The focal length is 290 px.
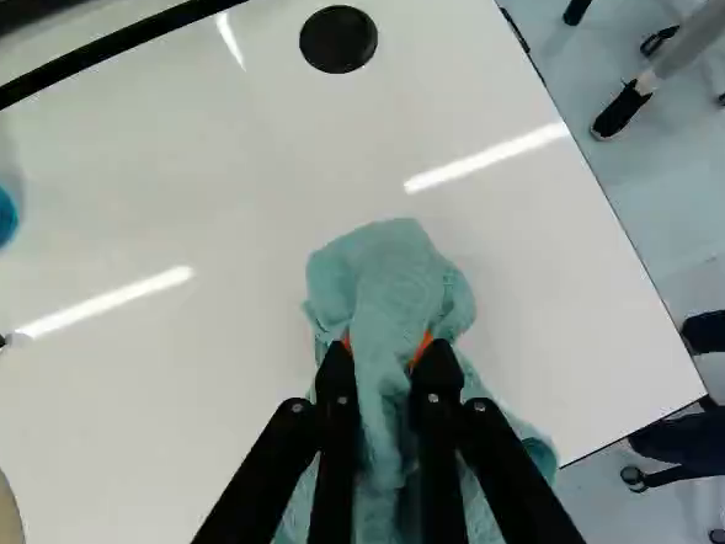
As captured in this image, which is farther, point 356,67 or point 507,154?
point 356,67

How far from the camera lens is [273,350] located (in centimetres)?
29.5

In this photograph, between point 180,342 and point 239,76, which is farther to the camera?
point 239,76

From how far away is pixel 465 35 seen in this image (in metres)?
0.335

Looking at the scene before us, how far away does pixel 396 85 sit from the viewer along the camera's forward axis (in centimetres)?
33.2

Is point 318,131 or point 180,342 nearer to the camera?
point 180,342

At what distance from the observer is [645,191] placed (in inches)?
41.74

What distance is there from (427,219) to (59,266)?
1.286 feet

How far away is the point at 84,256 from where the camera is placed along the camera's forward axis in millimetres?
328

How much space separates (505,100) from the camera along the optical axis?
31.8cm

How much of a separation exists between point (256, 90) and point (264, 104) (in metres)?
0.019

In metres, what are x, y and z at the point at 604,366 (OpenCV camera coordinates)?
(0.235, 0.091, 0.263)

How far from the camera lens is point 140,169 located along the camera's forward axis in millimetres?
340

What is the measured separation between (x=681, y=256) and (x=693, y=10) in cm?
119.2

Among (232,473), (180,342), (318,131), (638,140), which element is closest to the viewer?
(232,473)

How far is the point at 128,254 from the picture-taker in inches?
12.74

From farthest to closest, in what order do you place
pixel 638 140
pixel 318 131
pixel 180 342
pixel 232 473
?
pixel 638 140
pixel 318 131
pixel 180 342
pixel 232 473

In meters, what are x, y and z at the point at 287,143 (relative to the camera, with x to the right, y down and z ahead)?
(-0.081, -0.140, 0.331)

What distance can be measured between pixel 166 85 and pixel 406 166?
291 millimetres

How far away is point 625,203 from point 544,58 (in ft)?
2.276

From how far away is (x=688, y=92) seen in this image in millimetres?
1113

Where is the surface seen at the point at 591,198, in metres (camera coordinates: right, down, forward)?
(0.239, -0.077, 0.291)

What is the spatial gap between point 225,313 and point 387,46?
1.129 ft
